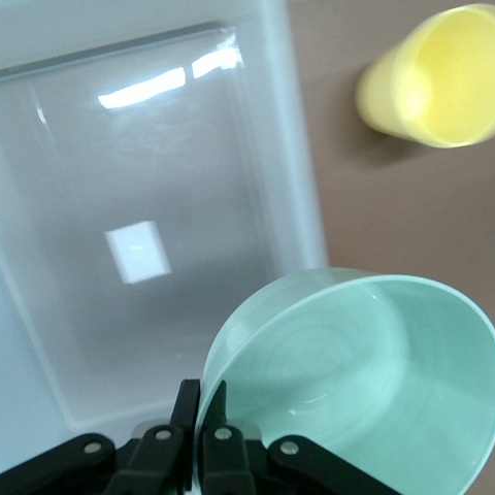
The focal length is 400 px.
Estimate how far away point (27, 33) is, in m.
0.27
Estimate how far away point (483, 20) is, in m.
0.23
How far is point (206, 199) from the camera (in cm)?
31.7
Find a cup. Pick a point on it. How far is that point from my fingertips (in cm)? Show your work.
Where the fingertips would meet: pixel (202, 403), depth: about 16.4 cm
Cup: pixel (453, 85), depth: about 28.4 cm
Ahead = object depth - fingertip depth = 28.4 - 16.4 = 12.0 cm
Right of the fingertips: about 17.2 cm
Down from the fingertips: about -18.2 cm
Straight-line distance = sqrt(ahead^2 + right^2 + down^2) = sqrt(12.0^2 + 17.2^2 + (-18.2)^2) = 27.8 cm
